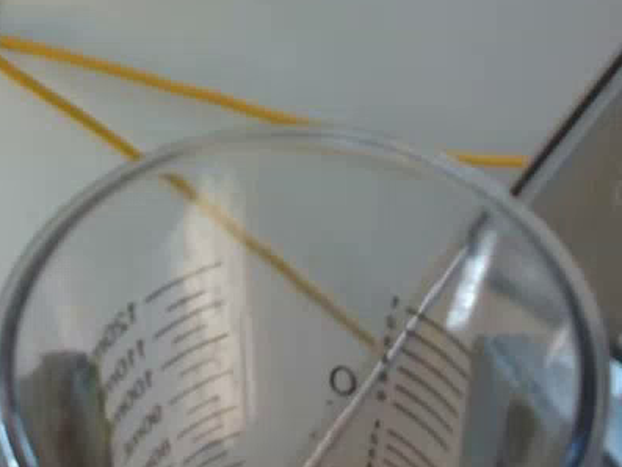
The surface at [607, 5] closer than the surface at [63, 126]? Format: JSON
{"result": false}
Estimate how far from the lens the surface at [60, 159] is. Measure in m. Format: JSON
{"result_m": 0.861}
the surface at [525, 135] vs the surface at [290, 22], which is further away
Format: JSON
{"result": "surface at [525, 135]"}
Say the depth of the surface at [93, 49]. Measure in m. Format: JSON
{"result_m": 0.845}
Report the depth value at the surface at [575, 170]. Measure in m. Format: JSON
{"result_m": 0.212}
